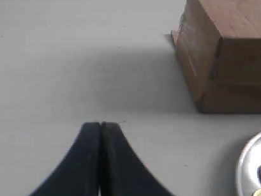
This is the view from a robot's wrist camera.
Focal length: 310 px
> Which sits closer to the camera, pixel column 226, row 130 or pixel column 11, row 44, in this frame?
Pixel column 226, row 130.
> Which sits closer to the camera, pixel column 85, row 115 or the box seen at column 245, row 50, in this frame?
The box seen at column 245, row 50.
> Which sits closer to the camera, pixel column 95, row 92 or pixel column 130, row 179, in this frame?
Pixel column 130, row 179.
